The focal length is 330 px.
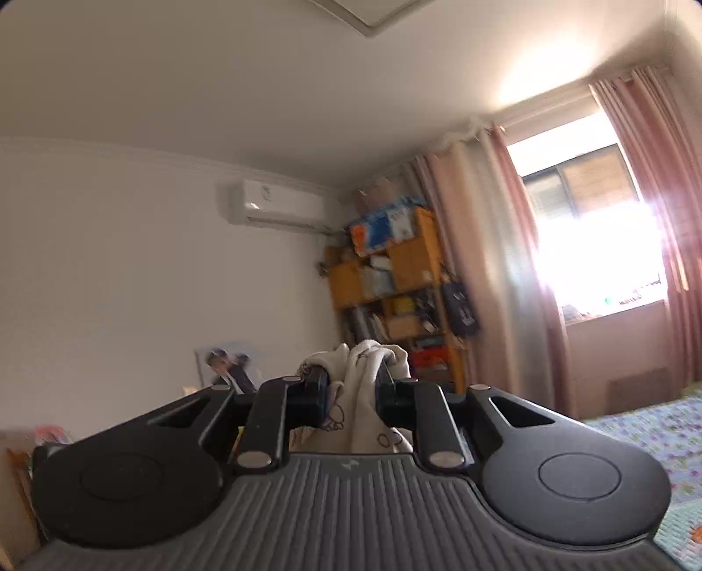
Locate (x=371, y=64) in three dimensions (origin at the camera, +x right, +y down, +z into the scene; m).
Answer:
(0.109, -1.293, 1.570)

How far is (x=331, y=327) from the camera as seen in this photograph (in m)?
2.701

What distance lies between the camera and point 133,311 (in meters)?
1.611

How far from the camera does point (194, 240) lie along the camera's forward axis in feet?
6.589

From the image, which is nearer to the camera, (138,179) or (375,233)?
(138,179)

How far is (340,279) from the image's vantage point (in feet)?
9.381

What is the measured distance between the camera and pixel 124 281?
1.609 metres

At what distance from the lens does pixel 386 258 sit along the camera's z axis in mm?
2599

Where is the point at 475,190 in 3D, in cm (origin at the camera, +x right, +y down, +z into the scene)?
(95.4, -76.6, 234.7)

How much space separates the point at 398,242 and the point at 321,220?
70.0 cm

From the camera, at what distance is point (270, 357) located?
7.261 feet

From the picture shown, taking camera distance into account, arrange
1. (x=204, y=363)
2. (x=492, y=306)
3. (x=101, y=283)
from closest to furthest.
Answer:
(x=101, y=283)
(x=204, y=363)
(x=492, y=306)

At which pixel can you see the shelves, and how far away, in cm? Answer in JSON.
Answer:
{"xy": [395, 299], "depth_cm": 259.5}

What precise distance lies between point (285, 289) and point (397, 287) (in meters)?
0.860

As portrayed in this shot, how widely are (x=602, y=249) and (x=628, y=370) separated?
0.897 metres

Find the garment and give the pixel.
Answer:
(364, 395)

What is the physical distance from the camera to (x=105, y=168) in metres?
1.587

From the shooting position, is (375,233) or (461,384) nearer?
(461,384)

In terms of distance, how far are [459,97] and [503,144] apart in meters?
0.519
